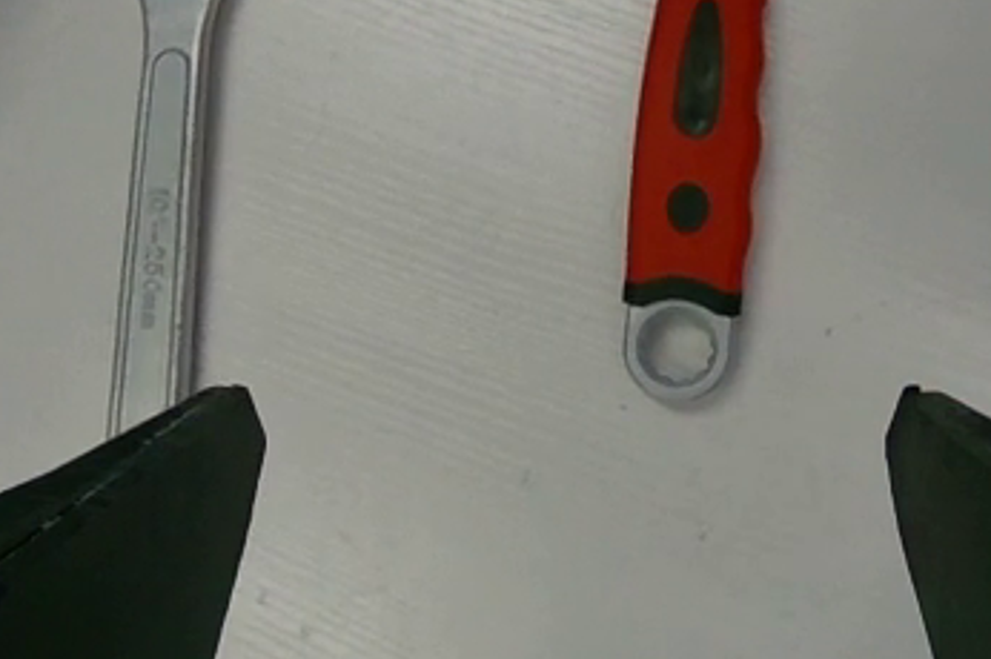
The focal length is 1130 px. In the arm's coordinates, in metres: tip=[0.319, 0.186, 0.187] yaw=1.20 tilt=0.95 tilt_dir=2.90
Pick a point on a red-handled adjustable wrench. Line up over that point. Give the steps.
Red-handled adjustable wrench: pixel (706, 90)
Spot straight below the gripper: (685, 378)
Gap right in the image ≈ 0.007 m
Gap up in the image ≈ 0.080 m
Image right, in the arm's axes = (cos(yaw), sin(yaw)) = (cos(1.20), sin(1.20)) = (0.362, 0.932)
Image up, in the arm's axes = (-sin(yaw), cos(yaw)) = (-0.932, 0.362)
Move = gap right × image right + gap up × image up = 0.007 × (0.362, 0.932) + 0.080 × (-0.932, 0.362) = (-0.072, 0.035) m
Goal = tip + move = (0.319, 0.186) + (-0.072, 0.035) = (0.247, 0.221) m
Length of the move = √((-0.072)² + 0.035²) = 0.080 m
Lined up to begin with (within 0.02 m)? 0.080 ≥ 0.02, so no
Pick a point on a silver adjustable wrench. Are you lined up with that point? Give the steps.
Silver adjustable wrench: pixel (167, 118)
Spot straight below the gripper: (685, 378)
Gap right in the image ≈ -0.163 m
Gap up in the image ≈ 0.083 m
Image right, in the arm's axes = (cos(yaw), sin(yaw)) = (cos(1.20), sin(1.20)) = (0.362, 0.932)
Image up, in the arm's axes = (-sin(yaw), cos(yaw)) = (-0.932, 0.362)
Move = gap right × image right + gap up × image up = -0.163 × (0.362, 0.932) + 0.083 × (-0.932, 0.362) = (-0.136, -0.122) m
Goal = tip + move = (0.319, 0.186) + (-0.136, -0.122) = (0.183, 0.064) m
Length of the move = √((-0.136)² + (-0.122)²) = 0.183 m
Lined up (within 0.02 m)? 0.183 ≥ 0.02, so no
